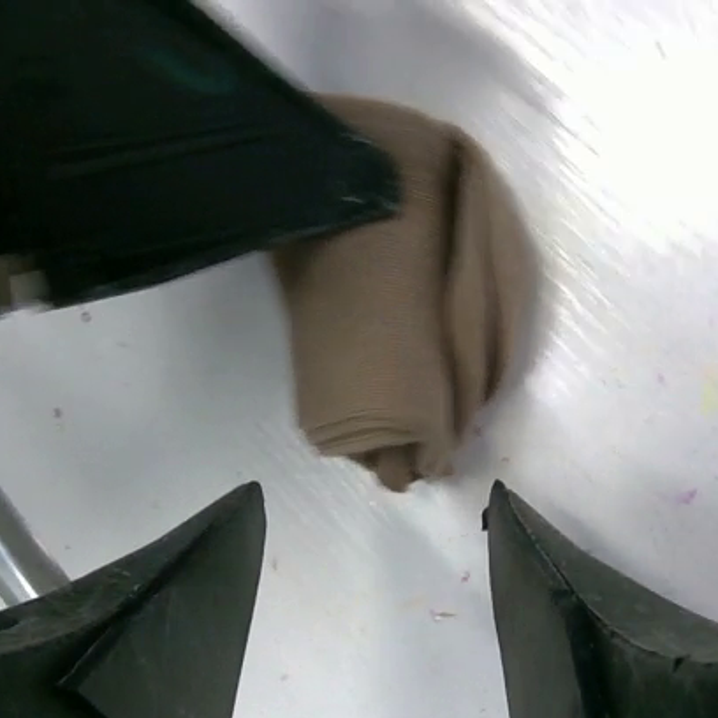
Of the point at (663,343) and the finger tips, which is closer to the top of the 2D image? the point at (663,343)
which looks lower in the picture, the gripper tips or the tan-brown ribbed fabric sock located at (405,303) the gripper tips
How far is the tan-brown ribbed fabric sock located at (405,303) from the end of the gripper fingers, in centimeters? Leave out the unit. 4.9
